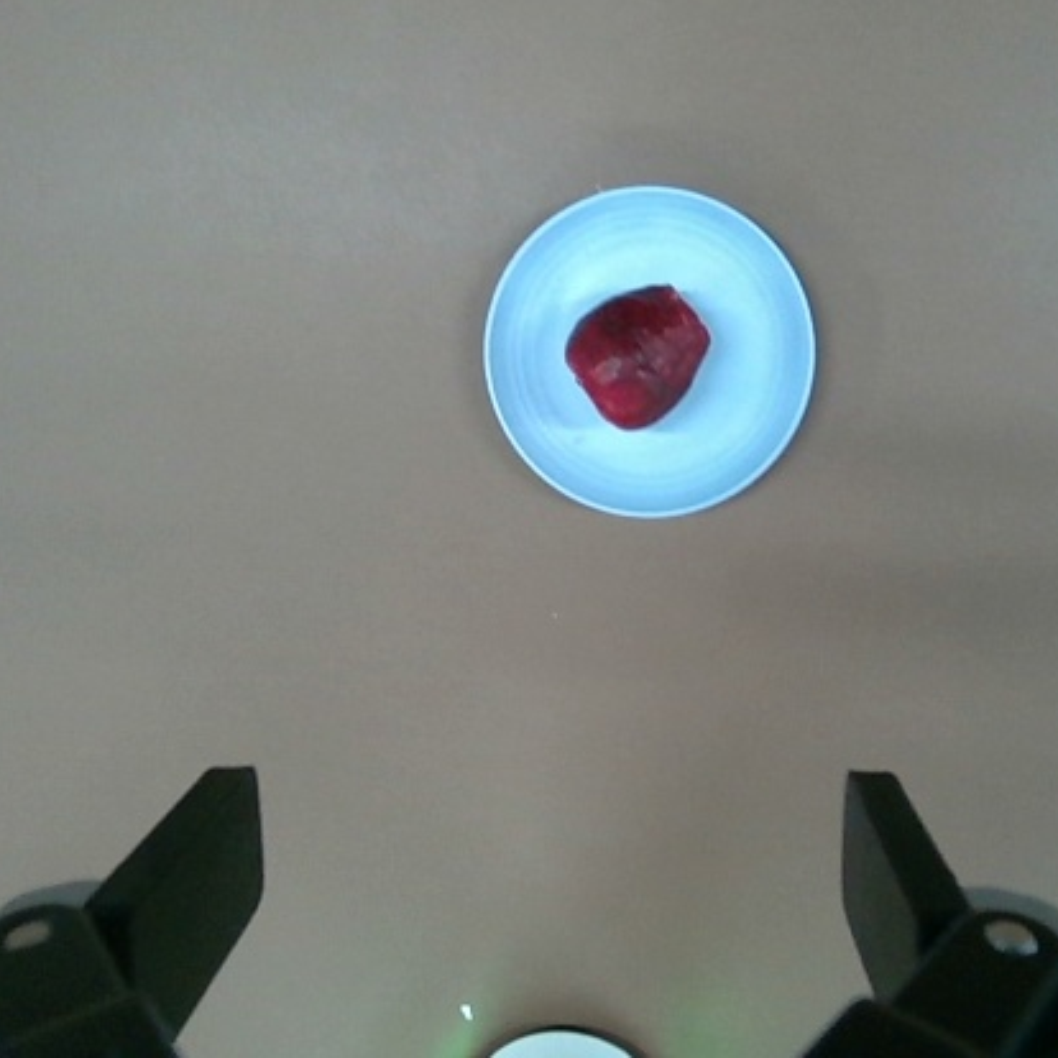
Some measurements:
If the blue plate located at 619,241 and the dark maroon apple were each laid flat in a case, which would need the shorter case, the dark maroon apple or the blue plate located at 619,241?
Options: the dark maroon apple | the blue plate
the dark maroon apple
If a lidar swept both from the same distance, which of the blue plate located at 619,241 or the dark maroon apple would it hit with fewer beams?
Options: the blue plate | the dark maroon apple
the dark maroon apple
